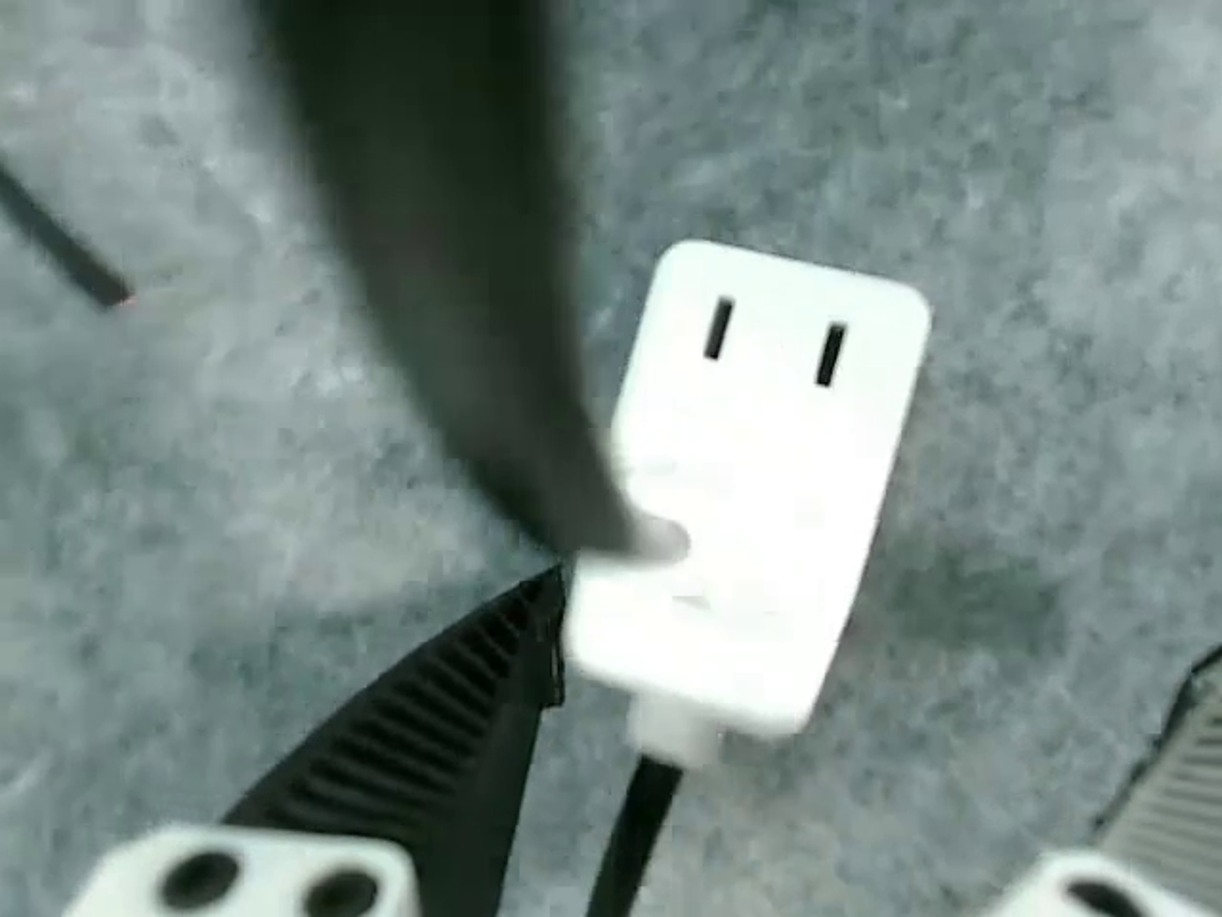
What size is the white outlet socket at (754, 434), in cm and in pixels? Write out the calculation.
True span ~ 5.3 cm
Edges: (681, 702), (802, 261)
Span in pixels = sqrt((802 - 681)**2 + (702 - 261)**2) = 457 px
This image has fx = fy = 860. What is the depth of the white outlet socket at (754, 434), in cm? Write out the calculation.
Distance = focal length * true span / span in pixels = 860 * 5.3 / 457 = 10.0 cm
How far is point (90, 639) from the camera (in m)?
0.13
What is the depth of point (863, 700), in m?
0.12
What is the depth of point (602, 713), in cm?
12.7
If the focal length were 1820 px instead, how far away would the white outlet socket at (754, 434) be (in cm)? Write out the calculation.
Distance = focal length * true span / span in pixels = 1820 * 5.3 / 457 = 21.1 cm
